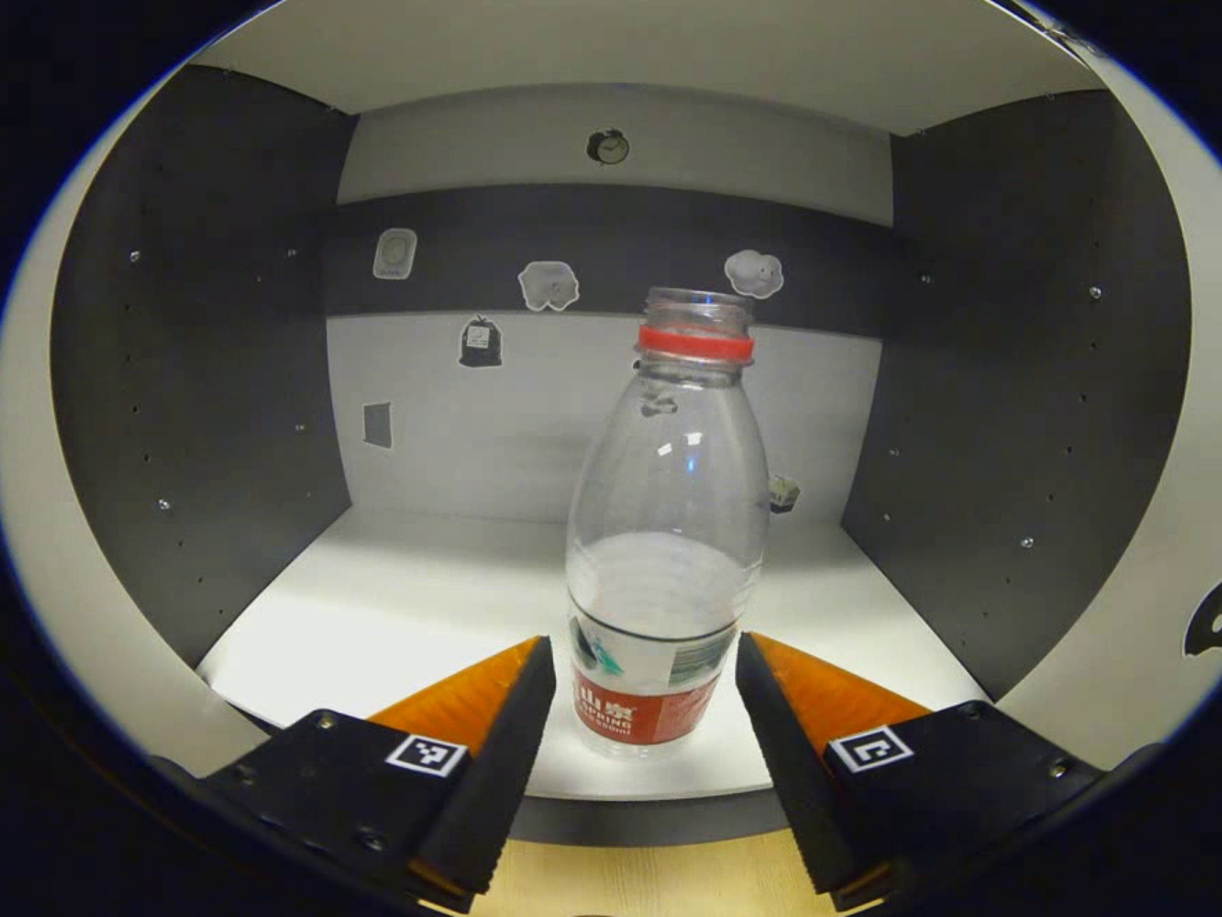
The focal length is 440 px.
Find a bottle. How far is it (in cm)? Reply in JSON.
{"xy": [669, 512], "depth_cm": 10.0}
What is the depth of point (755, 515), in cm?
10.6
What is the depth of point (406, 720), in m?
0.072
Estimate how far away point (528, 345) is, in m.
0.339
